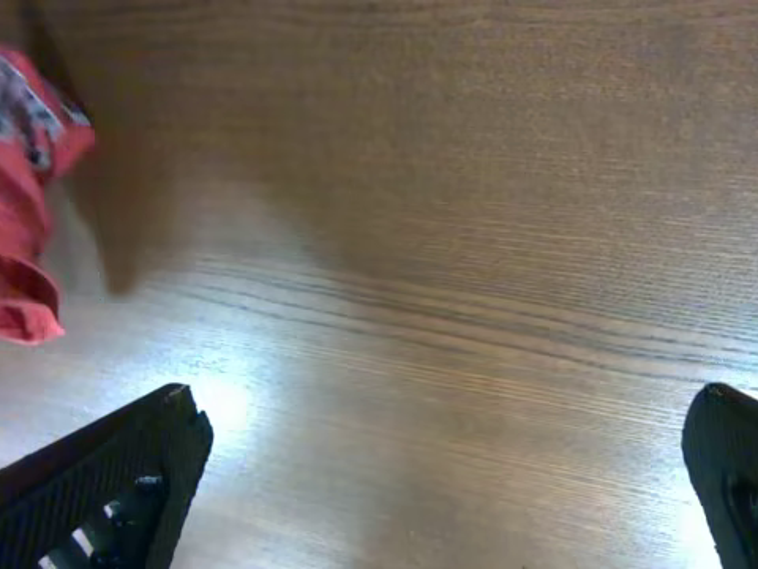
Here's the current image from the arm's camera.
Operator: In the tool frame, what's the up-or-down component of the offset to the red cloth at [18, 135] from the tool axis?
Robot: up: 0.027m
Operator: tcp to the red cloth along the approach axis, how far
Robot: 0.226m
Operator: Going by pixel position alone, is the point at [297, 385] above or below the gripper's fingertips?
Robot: above
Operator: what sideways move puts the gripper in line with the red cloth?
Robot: left: 0.246m
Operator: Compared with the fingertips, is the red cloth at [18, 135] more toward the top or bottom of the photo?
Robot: top
